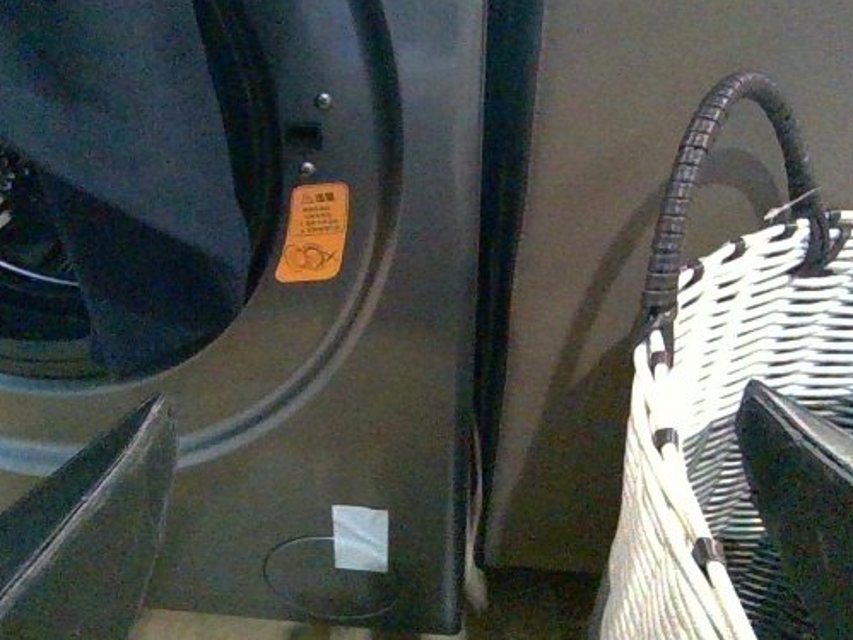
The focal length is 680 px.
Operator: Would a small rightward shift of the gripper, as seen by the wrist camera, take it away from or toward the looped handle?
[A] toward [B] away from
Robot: [A]
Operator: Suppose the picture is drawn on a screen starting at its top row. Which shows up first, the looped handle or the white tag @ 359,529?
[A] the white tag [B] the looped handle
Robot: [B]
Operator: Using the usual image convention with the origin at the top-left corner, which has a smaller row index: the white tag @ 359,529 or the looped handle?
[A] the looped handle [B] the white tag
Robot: [A]
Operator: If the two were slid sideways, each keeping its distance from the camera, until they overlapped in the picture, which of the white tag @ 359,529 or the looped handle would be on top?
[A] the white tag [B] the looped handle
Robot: [B]
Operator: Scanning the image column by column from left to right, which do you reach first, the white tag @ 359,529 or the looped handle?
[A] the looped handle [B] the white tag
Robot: [B]
